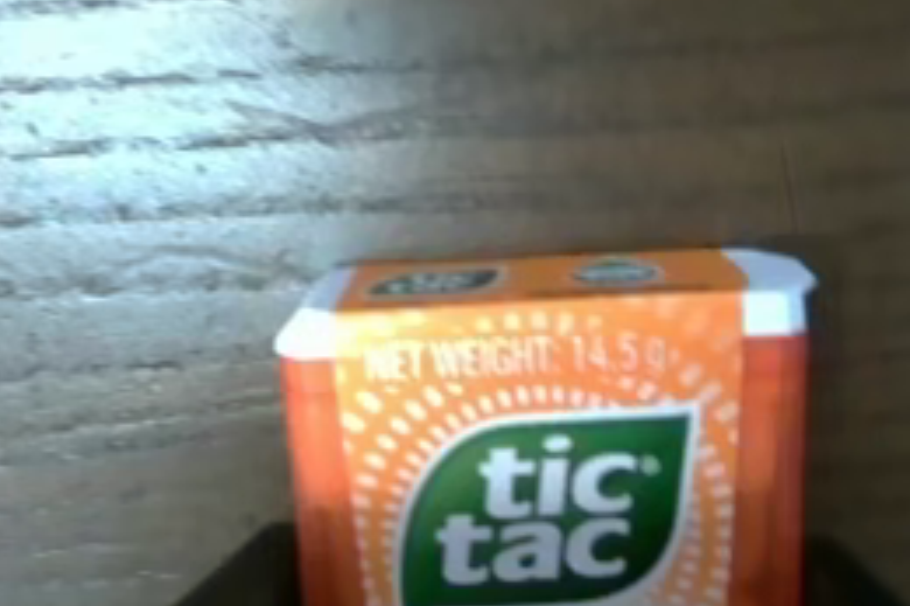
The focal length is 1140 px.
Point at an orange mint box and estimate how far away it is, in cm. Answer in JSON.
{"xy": [547, 397], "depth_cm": 8.0}
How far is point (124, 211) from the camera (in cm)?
9.4
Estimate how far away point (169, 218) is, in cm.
9.4
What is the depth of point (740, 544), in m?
0.082
